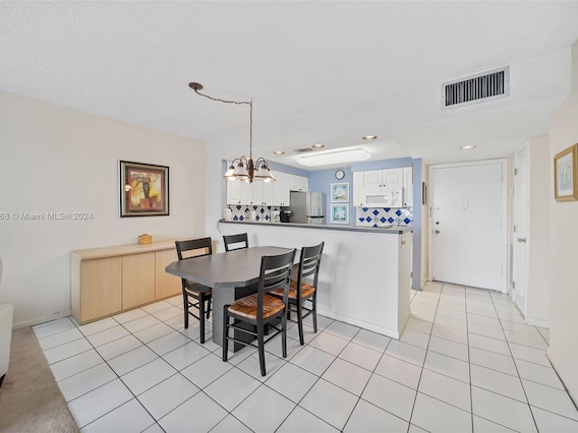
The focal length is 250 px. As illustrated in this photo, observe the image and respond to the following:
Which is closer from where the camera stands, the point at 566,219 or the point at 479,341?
the point at 566,219

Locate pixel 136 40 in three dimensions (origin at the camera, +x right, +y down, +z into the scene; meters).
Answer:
(-1.03, -1.20, 1.69)

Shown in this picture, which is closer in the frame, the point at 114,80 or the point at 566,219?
the point at 566,219

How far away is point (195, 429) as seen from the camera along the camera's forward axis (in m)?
1.43

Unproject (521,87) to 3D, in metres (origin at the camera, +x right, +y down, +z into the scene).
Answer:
(1.80, -0.99, 1.94)

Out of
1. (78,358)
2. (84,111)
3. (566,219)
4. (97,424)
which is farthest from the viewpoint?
(84,111)

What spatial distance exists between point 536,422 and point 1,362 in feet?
11.3

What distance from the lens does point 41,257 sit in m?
2.70

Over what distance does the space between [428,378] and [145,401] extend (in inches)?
79.3

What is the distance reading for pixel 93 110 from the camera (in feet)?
9.50

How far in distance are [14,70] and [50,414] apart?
2643 millimetres

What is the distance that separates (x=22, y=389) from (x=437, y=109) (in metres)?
3.92

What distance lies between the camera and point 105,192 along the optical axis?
3155mm

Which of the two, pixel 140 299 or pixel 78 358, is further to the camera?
pixel 140 299

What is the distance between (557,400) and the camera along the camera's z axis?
1.65 metres

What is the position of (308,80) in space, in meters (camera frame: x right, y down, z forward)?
(0.17, -1.19, 2.19)

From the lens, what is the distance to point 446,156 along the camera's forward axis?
148 inches

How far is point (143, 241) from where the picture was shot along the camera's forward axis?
341 cm

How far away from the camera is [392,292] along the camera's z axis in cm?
253

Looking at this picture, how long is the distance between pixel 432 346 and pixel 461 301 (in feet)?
5.07

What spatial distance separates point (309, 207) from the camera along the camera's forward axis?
5.59m

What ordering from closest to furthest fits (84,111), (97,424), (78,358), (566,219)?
1. (97,424)
2. (566,219)
3. (78,358)
4. (84,111)

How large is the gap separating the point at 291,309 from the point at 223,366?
1027 millimetres
